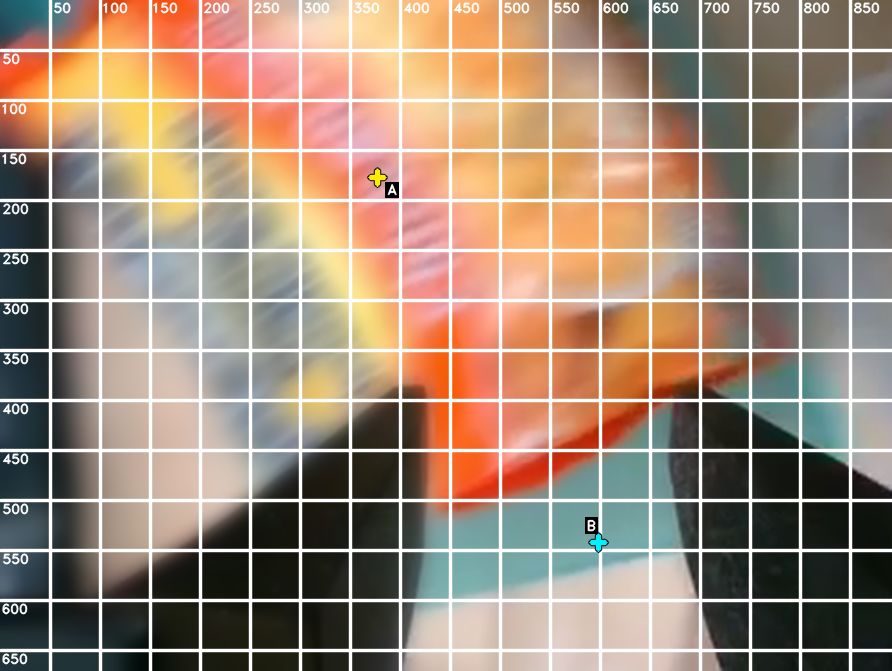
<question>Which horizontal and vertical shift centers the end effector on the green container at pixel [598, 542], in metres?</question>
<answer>0.018 right and 0.061 down</answer>
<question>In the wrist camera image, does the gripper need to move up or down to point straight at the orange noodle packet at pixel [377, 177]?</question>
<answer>up</answer>
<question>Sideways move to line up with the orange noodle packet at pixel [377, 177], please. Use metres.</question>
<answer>0.026 left</answer>
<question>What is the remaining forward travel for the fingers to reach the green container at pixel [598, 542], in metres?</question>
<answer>0.055</answer>
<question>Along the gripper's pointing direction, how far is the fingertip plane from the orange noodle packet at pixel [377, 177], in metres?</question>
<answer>0.059</answer>
